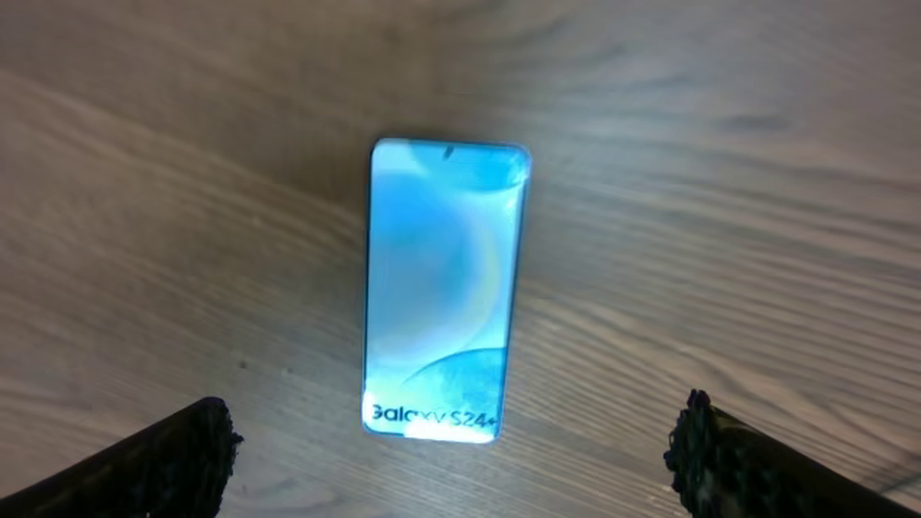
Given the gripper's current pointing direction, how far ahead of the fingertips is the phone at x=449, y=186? 145 mm.
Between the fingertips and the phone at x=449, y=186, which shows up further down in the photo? The fingertips.
